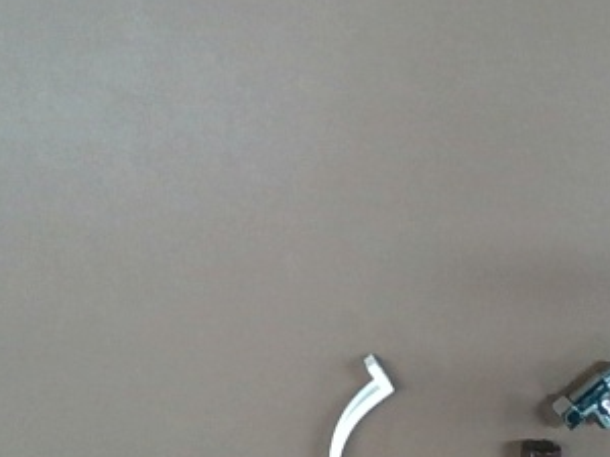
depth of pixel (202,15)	57.2 cm
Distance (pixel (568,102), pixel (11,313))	43.2 cm
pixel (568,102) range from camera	56.0 cm
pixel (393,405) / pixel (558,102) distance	25.3 cm
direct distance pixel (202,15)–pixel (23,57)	12.8 cm
